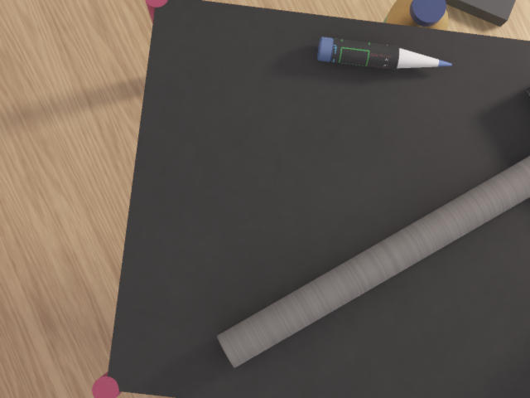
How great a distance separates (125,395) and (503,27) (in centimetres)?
54.2

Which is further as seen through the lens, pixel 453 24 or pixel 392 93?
pixel 453 24

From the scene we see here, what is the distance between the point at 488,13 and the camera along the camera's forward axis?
0.879 m

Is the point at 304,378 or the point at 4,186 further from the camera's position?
the point at 4,186

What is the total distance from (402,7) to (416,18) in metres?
0.031

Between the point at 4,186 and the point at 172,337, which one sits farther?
the point at 4,186

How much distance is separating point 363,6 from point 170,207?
1.289 ft

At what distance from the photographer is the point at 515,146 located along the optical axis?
2.039 feet

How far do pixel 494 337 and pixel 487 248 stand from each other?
6.3 cm

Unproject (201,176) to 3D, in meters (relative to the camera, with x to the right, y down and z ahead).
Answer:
(-0.045, -0.016, 0.611)

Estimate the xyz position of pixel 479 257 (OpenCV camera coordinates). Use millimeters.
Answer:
(154, 42, 614)

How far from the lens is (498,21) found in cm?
88.7

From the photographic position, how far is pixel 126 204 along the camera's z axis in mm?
870

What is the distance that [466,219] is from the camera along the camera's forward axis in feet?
1.935

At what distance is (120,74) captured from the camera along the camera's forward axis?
88.1 cm

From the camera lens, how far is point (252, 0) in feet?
2.928

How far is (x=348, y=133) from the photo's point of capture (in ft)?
2.027
